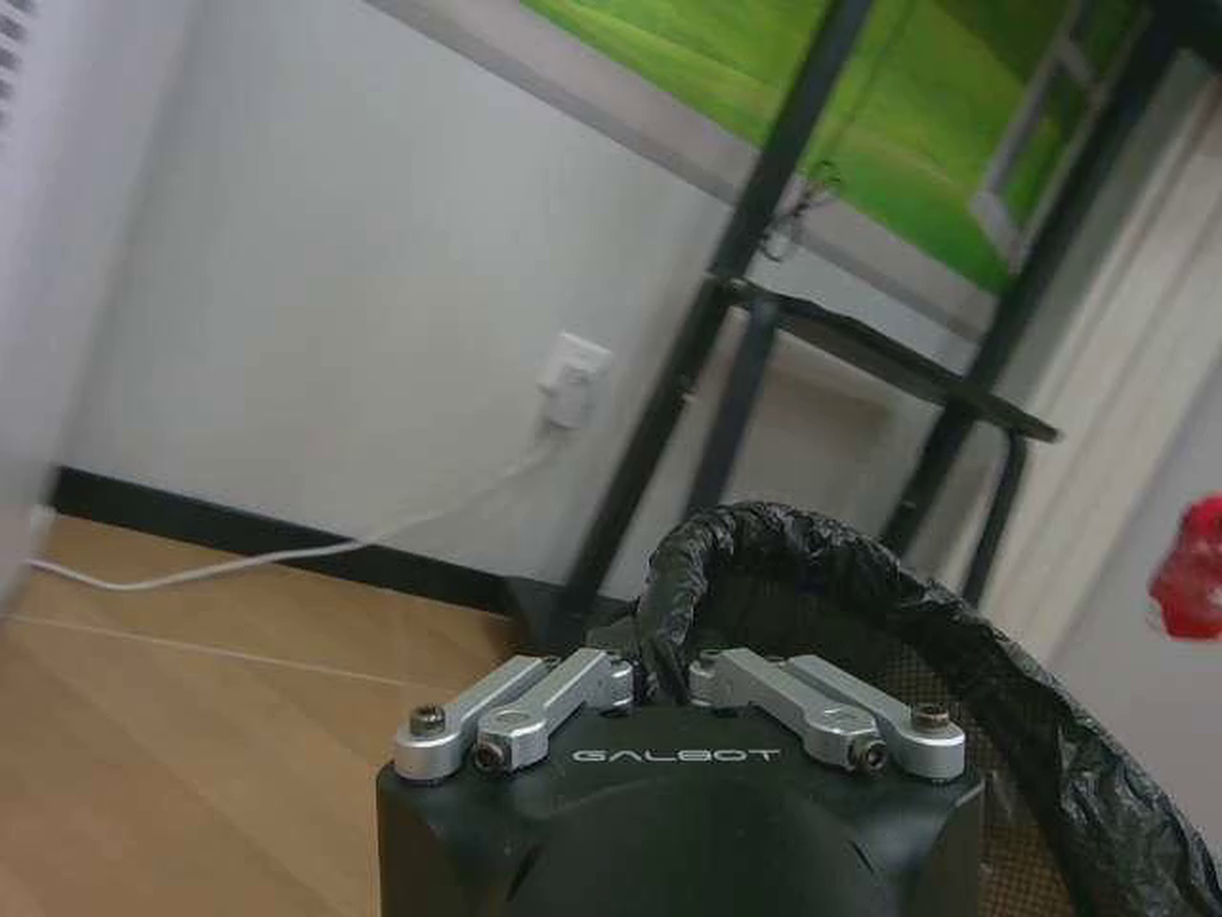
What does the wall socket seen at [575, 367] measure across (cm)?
about 8.0cm
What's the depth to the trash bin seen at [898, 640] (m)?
about 0.279m
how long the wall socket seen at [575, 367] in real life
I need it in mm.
about 123mm
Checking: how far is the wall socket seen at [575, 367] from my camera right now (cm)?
about 105.2cm
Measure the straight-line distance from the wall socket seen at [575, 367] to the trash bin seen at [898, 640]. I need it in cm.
about 81.7cm
